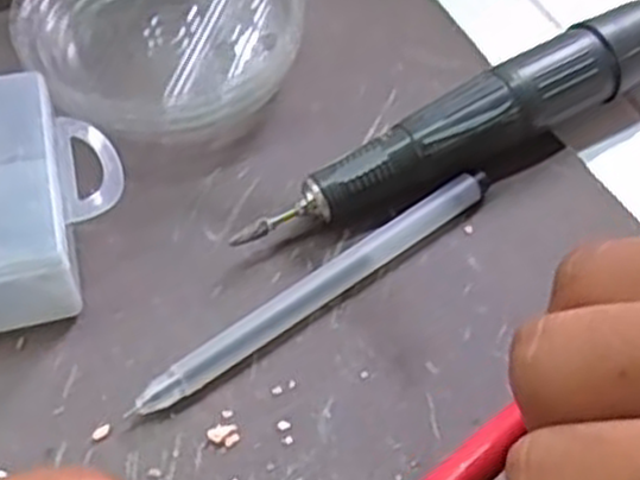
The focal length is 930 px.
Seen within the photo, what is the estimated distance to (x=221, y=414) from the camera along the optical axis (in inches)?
10.11

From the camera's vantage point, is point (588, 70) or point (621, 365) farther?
point (588, 70)

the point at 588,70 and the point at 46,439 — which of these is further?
the point at 588,70

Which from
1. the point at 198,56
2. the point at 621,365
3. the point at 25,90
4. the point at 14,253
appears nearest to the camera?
the point at 621,365

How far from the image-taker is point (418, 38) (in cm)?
33.8

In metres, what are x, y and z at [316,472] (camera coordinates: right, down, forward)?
(-0.001, 0.062, 0.248)

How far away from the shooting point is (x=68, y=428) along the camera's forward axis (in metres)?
0.255

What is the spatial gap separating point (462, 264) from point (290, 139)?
0.074m

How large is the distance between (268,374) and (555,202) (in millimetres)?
109

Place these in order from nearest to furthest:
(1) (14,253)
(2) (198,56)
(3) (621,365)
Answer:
(3) (621,365)
(1) (14,253)
(2) (198,56)

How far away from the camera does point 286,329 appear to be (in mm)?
270

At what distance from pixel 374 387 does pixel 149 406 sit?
6.2 centimetres

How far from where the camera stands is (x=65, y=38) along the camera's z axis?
1.040ft

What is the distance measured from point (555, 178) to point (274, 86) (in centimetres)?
10.0

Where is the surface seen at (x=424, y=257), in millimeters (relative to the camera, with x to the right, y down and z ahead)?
(33, 5, 288)

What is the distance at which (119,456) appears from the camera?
0.251 metres

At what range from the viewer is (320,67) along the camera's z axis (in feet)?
1.092

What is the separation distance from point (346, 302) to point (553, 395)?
0.376ft

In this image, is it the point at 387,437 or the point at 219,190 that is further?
the point at 219,190

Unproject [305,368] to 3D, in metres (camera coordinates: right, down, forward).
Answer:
(-0.004, 0.037, 0.265)

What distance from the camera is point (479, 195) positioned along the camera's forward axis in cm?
29.2

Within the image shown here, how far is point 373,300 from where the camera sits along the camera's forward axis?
10.92 inches

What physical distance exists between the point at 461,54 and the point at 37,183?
6.15 inches
